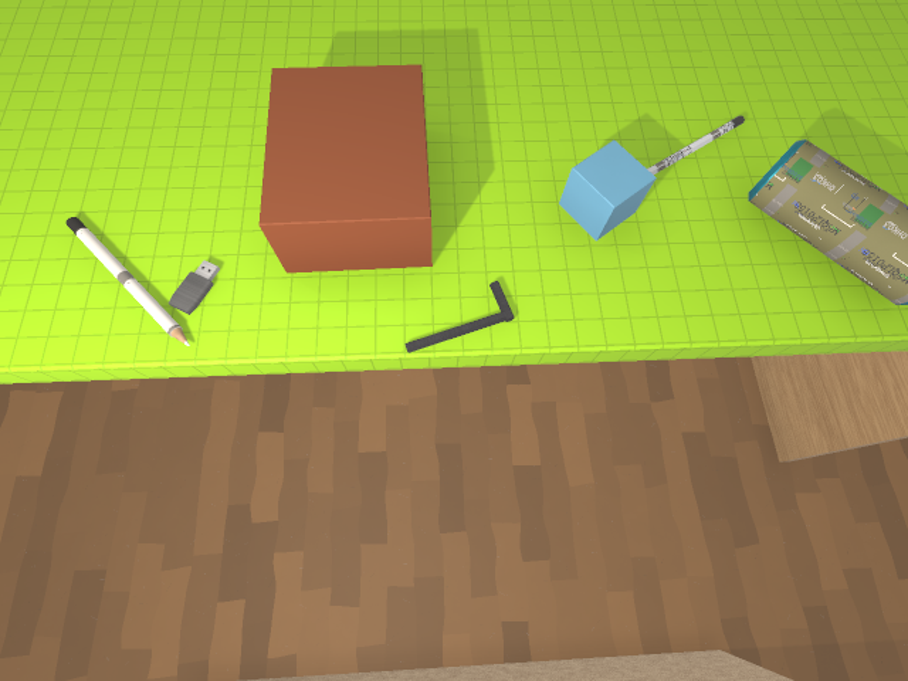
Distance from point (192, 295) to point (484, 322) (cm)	20.5
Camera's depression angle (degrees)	69
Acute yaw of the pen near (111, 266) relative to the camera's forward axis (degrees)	51
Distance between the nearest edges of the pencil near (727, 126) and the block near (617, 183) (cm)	0.8
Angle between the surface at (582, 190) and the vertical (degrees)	1
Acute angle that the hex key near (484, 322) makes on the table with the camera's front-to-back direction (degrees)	65
